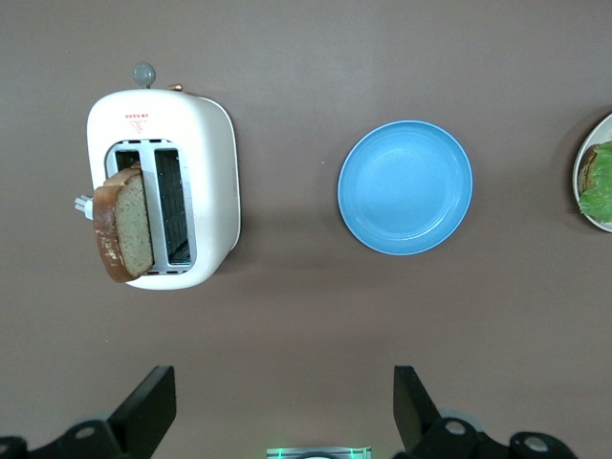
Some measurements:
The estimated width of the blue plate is 7.8 inches.
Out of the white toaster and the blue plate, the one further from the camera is the blue plate.
